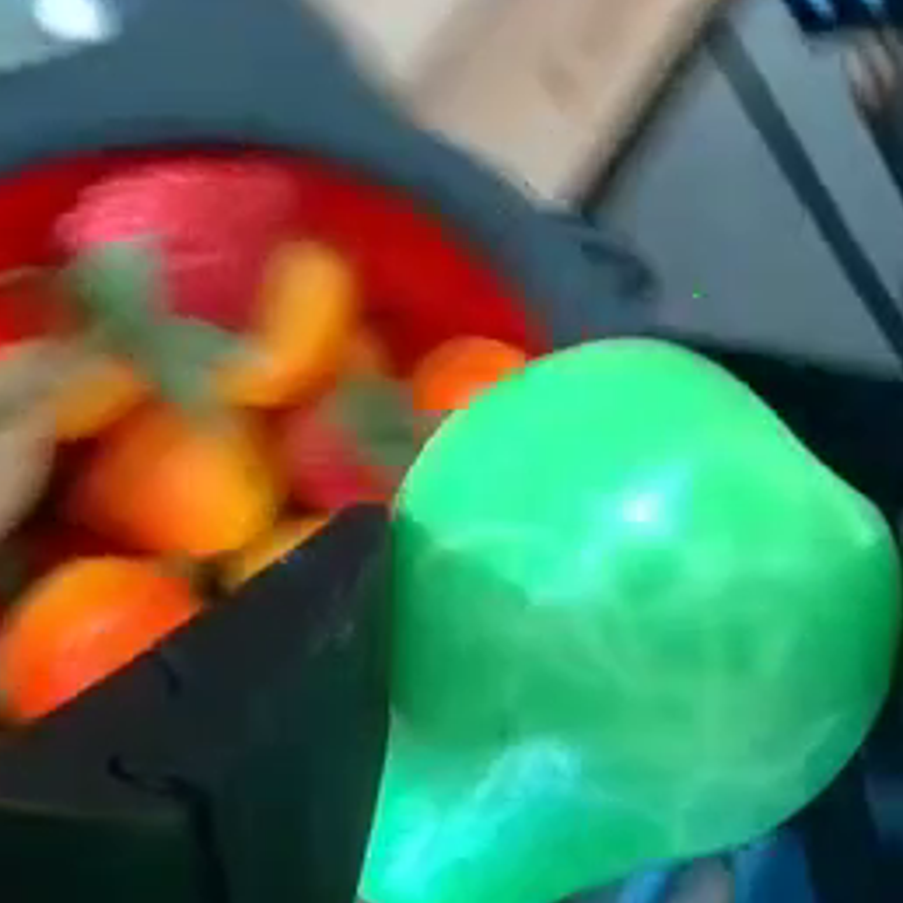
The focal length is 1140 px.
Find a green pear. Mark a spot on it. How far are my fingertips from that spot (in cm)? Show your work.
Where the fingertips would meet: pixel (637, 575), depth ≈ 11.0 cm
Green pear: pixel (617, 628), depth ≈ 9.1 cm
Ahead = object depth - fingertip depth = 9.1 - 11.0 = -1.9 cm
Right of the fingertips ≈ -0.3 cm
Down from the fingertips ≈ 0.1 cm
Straight-line distance = √(ahead² + right² + down²) = √((-1.9)² + (-0.3)² + 0.1²) = 1.9 cm
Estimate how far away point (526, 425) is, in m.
0.10
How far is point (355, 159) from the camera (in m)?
0.18
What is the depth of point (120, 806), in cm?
5.5
